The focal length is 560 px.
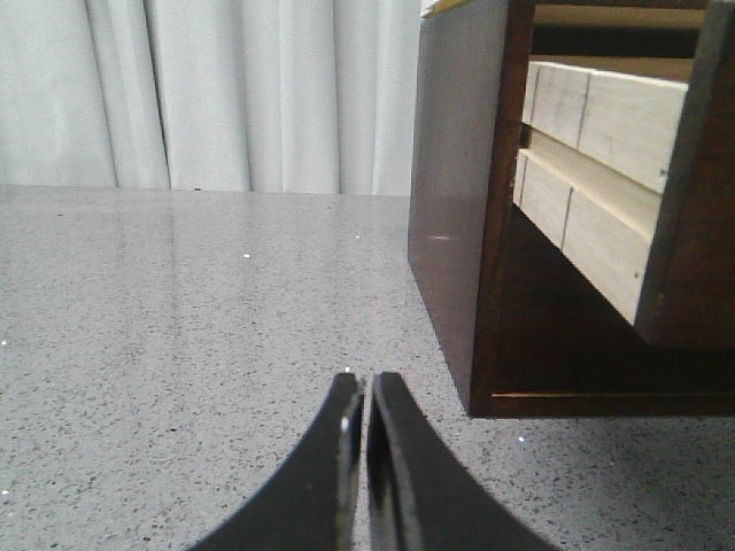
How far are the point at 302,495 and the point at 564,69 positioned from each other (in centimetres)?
18.2

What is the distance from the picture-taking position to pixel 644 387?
0.29m

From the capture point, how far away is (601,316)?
0.28 m

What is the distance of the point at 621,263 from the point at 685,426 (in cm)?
18.6

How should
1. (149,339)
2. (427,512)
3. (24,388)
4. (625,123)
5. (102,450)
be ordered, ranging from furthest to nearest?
(149,339) > (24,388) > (102,450) > (625,123) > (427,512)

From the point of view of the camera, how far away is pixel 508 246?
264 millimetres

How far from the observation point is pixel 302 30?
708 mm

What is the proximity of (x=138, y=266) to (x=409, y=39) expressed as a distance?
0.44m

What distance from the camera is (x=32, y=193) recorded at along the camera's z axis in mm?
739

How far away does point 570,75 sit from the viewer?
0.20 metres

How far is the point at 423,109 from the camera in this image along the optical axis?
1.471 feet

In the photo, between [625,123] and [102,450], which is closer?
[625,123]

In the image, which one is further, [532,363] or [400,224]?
[400,224]

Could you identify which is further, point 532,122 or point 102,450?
point 102,450

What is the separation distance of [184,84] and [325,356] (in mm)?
514

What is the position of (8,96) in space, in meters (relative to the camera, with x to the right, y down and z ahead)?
(-0.471, -0.200, 0.743)

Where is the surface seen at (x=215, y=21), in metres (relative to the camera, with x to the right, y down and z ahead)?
(-0.190, -0.285, 0.706)

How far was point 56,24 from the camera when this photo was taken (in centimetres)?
70.8

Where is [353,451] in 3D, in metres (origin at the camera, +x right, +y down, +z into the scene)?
(-0.002, 0.031, 0.087)

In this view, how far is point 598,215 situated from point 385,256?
368mm

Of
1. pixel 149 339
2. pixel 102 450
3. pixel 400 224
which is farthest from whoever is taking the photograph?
pixel 400 224

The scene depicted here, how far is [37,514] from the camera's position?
0.741 feet

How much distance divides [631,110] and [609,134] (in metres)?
0.01
